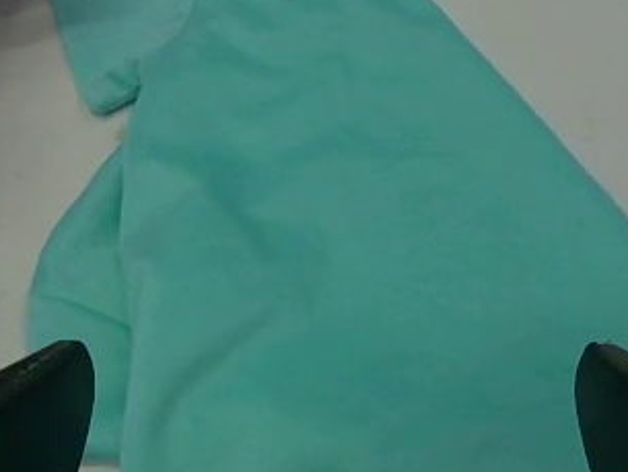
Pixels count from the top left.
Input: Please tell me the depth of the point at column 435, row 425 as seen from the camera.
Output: 374 millimeters
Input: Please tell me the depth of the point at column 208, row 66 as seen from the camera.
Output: 502 millimeters
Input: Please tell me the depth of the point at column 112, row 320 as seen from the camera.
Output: 435 millimeters
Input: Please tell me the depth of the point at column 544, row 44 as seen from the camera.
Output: 467 millimeters
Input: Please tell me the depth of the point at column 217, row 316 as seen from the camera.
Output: 422 millimeters
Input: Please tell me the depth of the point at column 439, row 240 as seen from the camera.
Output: 419 millimeters
